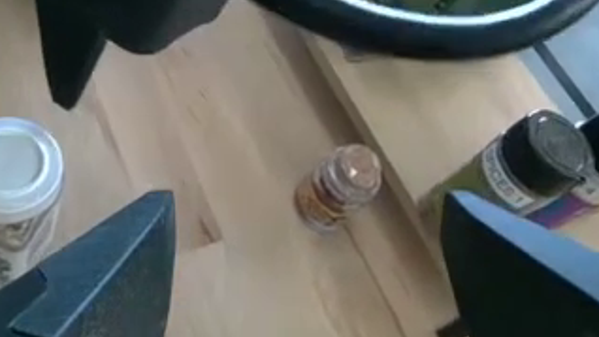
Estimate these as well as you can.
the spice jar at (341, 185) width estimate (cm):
3.4
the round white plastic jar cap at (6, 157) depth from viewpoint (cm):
24.9
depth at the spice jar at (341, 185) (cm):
37.6
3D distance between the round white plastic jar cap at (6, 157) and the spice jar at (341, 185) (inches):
8.0
